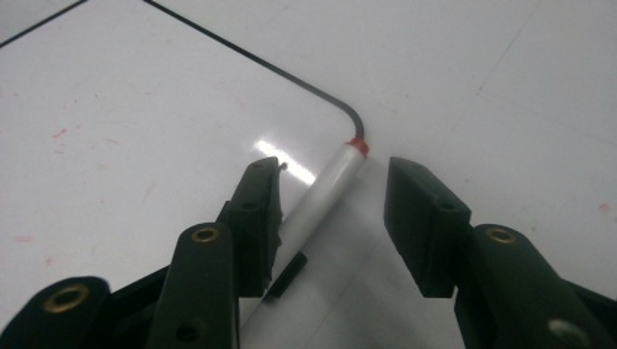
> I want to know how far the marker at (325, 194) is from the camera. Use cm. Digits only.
11.7
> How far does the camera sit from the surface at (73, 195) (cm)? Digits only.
12.9
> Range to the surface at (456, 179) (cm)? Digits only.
12.7
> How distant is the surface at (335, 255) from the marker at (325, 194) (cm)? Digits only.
2.2
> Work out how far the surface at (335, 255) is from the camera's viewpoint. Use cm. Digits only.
11.5
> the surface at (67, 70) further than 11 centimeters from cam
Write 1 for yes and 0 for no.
1
